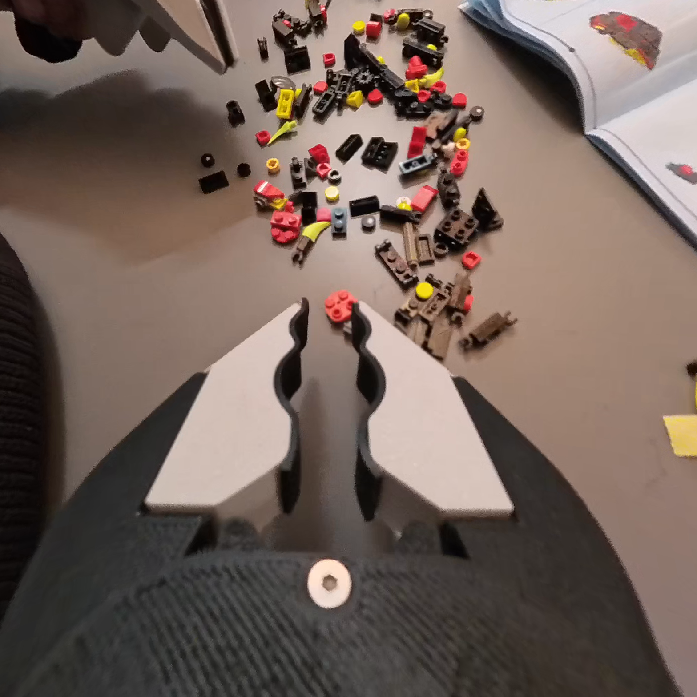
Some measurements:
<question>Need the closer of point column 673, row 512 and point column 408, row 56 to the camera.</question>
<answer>Point column 673, row 512</answer>
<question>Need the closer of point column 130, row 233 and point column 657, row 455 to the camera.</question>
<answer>Point column 657, row 455</answer>
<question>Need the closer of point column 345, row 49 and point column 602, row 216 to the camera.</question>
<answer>Point column 602, row 216</answer>
